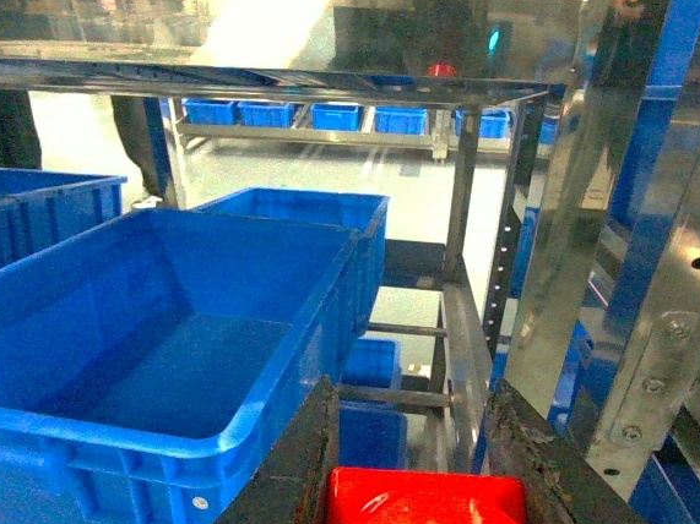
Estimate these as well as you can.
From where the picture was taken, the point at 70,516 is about 12.6in away.
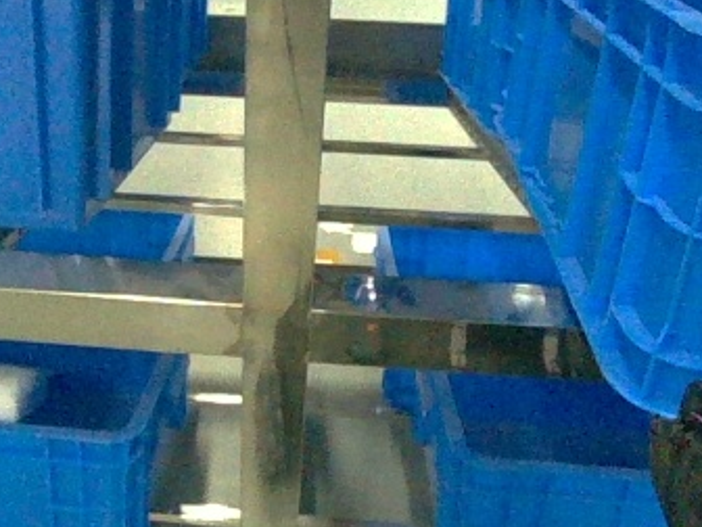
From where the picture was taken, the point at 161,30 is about 26.4in away.
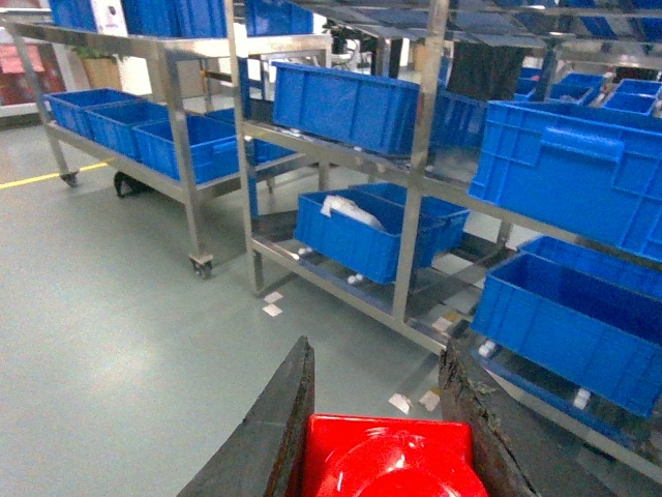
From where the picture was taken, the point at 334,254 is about 54.5in away.
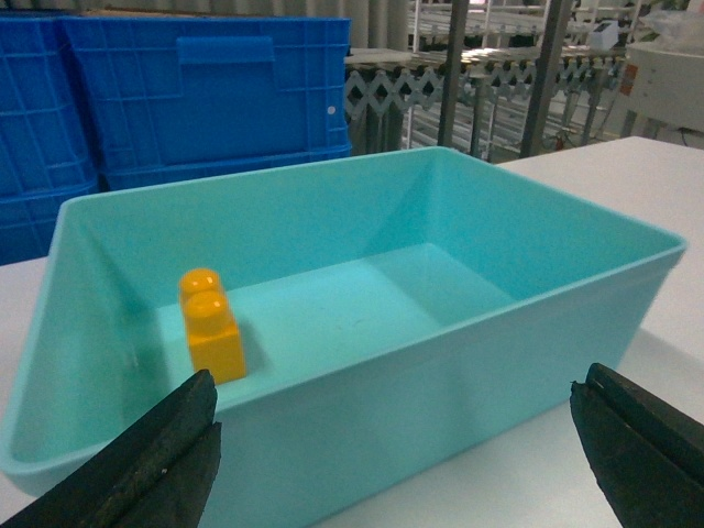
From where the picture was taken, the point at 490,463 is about 9.4in away.
